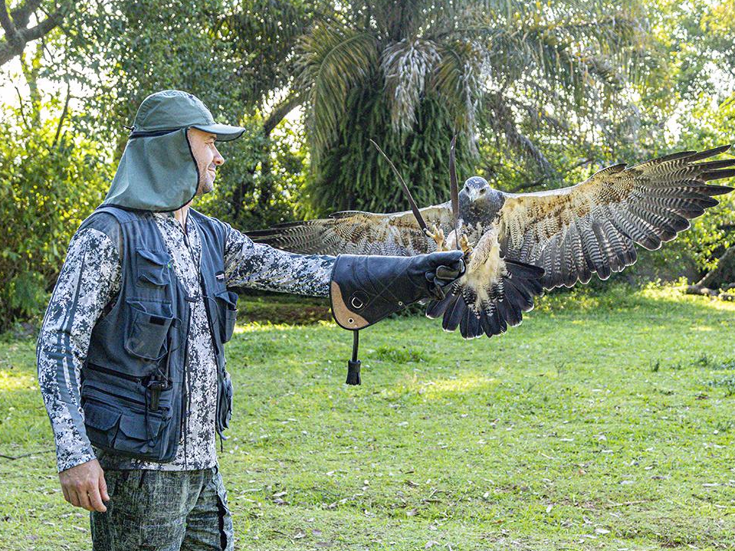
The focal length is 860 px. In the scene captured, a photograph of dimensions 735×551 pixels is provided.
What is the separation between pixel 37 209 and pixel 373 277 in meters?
8.70

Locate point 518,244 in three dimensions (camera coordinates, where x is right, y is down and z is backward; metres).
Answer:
(0.84, -0.18, -4.78)

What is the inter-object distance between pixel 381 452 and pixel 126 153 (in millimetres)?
4140

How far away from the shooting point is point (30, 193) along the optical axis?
412 inches

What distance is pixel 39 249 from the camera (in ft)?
34.1

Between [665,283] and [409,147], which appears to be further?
[665,283]

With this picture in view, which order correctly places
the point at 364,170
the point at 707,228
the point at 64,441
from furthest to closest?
1. the point at 707,228
2. the point at 364,170
3. the point at 64,441

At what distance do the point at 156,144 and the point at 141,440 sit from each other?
857 millimetres

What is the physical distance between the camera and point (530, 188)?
47.1 feet

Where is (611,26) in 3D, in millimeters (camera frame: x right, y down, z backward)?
(3267, -3338, -11484)

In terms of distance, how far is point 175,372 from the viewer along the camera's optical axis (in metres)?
2.49

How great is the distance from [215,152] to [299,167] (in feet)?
45.4

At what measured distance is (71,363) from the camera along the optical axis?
2301 millimetres

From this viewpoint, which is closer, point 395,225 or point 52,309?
point 52,309

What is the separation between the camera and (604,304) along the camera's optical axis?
16.0 metres

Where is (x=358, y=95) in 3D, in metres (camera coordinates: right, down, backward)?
(-0.12, -2.29, -10.95)

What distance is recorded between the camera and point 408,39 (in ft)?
35.9

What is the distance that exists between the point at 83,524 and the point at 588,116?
31.3 feet

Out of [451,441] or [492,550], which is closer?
[492,550]

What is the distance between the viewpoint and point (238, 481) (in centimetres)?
563

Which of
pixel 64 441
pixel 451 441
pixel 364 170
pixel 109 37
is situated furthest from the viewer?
pixel 364 170

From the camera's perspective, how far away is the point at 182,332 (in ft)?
8.29

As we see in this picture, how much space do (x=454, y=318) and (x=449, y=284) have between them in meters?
1.27
